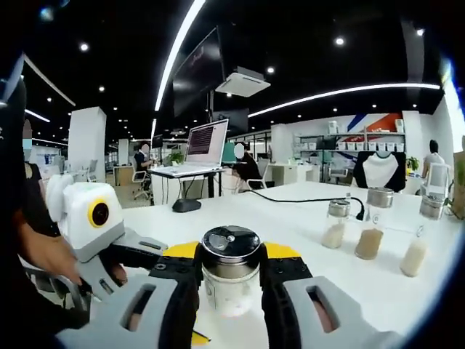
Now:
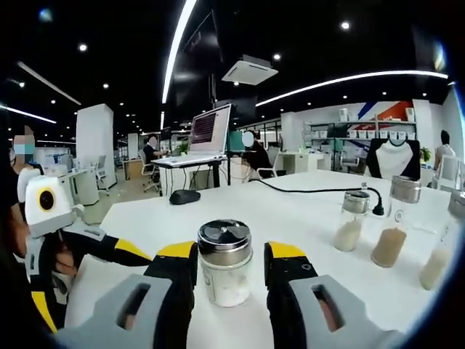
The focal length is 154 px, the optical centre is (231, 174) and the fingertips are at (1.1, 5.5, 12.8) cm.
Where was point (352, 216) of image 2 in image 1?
[337, 220]
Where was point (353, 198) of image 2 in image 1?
[336, 205]
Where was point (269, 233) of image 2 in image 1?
[264, 234]
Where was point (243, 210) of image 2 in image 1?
[241, 217]
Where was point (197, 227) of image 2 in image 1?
[201, 234]
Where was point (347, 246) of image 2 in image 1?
[333, 244]
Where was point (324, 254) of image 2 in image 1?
[314, 251]
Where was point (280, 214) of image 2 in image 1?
[274, 221]
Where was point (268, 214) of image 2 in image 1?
[264, 220]
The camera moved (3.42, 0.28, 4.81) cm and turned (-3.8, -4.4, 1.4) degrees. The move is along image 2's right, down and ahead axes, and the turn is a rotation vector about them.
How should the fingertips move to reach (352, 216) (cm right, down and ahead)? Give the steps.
Same point in image 1: (337, 220)
Lens distortion: too large to triangulate
Estimated depth: about 16.0 cm
Right of the camera: about 17.2 cm
Down from the camera: about 6.0 cm
Offset = (right, down, depth) - fingertips = (17.2, 6.0, 16.0) - (1.1, 5.5, 12.8) = (16.1, 0.5, 3.2) cm
If I closed now, would that point be between the fingertips? no
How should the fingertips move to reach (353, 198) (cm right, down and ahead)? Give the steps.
Same point in image 1: (336, 205)
Lens distortion: too large to triangulate
Estimated depth: about 16.2 cm
Right of the camera: about 17.0 cm
Down from the camera: about 3.3 cm
Offset = (right, down, depth) - fingertips = (17.0, 3.3, 16.2) - (1.1, 5.5, 12.8) = (15.9, -2.2, 3.4) cm
If I closed now, would that point be between the fingertips? no
